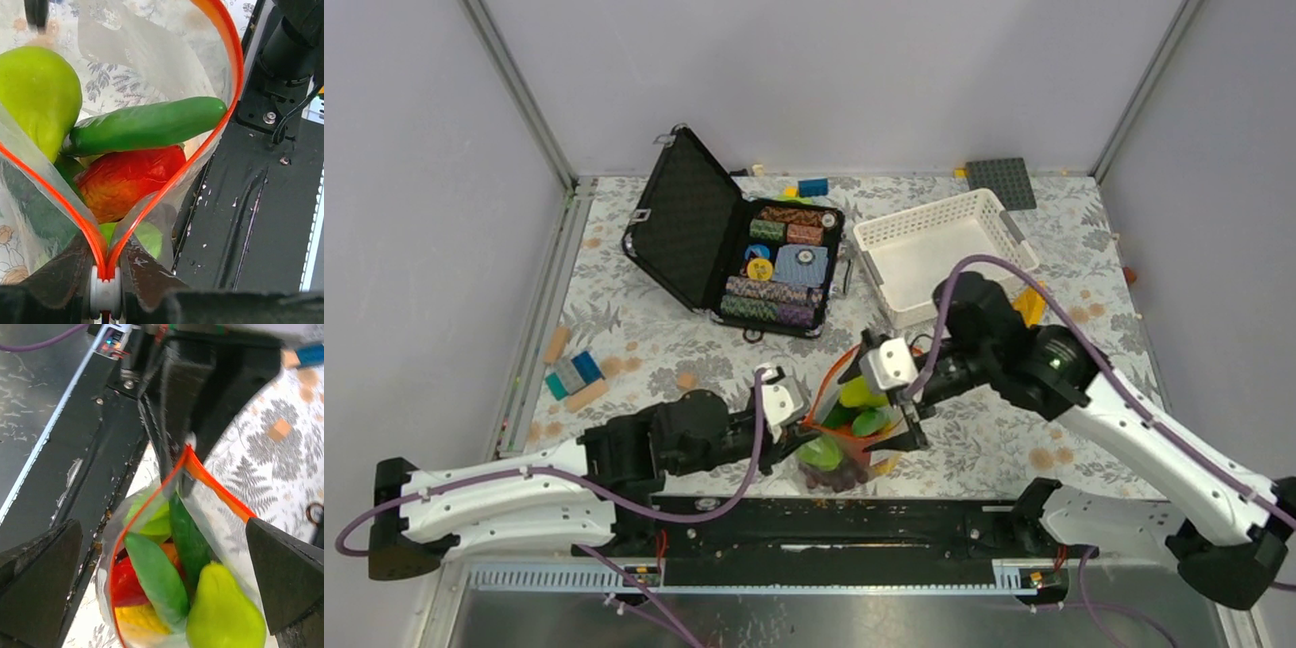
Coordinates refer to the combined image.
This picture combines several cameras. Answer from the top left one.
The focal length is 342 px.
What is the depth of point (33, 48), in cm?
22.3
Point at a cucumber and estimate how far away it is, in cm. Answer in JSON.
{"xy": [142, 124], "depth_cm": 17.2}
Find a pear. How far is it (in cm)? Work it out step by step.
Position in the image: (32, 89)
Edge pixels: (6, 52), (72, 127)
Size in pixels = sqrt((72 - 6)^2 + (127 - 52)^2) = 100 px
Real size ≈ 6.4 cm
Distance = focal length * real size / size in pixels = 342 * 6.4 / 100 = 21.9 cm
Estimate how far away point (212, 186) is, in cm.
36.6
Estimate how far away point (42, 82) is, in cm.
21.5
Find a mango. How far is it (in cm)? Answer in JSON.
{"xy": [131, 176], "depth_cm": 21.4}
